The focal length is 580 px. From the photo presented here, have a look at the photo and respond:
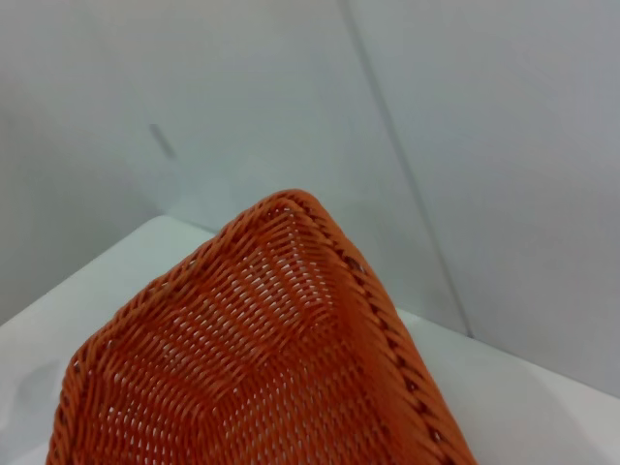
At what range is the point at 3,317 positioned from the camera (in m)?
1.04

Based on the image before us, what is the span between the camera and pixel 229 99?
1.538 ft

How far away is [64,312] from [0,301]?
0.35 meters

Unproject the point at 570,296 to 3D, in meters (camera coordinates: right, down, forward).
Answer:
(0.142, 0.035, 0.331)

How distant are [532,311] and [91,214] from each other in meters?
0.92

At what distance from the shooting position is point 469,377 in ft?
1.38

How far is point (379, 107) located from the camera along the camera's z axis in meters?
0.34

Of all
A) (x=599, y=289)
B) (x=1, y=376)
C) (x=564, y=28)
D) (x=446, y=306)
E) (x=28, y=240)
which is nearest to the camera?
(x=564, y=28)

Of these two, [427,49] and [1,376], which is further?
[1,376]

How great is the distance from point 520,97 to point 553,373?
21.7cm

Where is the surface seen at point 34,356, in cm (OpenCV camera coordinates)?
(-33.4, 14.6, 70.2)

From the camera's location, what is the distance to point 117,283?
2.532ft

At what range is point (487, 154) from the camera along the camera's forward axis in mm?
300

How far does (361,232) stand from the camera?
1.523 ft

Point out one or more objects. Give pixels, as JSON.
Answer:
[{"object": "orange basket", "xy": [263, 368]}]

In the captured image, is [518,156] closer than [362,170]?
Yes

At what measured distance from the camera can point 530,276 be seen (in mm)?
344
